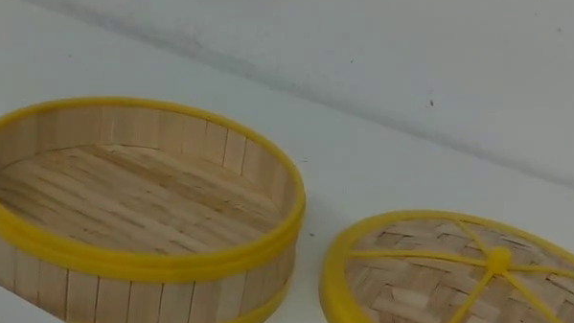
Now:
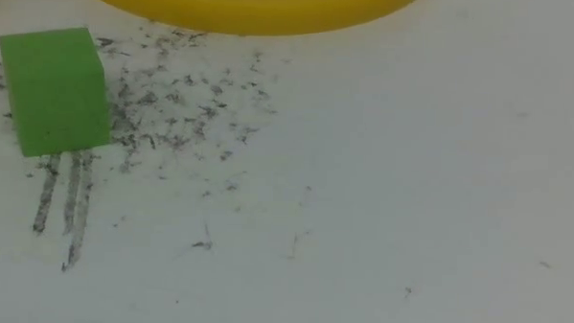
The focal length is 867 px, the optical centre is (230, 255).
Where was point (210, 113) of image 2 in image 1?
out of view
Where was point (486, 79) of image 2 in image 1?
out of view
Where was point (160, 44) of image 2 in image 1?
out of view
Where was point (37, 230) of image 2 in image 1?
out of view
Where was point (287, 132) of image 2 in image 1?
out of view
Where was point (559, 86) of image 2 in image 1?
out of view
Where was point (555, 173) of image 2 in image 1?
out of view
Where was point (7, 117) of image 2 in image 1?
out of view
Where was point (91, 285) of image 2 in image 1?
out of view
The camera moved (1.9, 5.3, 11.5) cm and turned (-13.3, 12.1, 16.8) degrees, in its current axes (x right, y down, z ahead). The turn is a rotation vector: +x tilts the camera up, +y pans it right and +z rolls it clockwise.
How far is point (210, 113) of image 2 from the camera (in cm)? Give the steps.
Match in image 1: out of view, so can't triangulate
Depth ≈ 36.9 cm
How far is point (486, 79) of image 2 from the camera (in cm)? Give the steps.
Match in image 1: out of view, so can't triangulate
Depth ≈ 39.8 cm
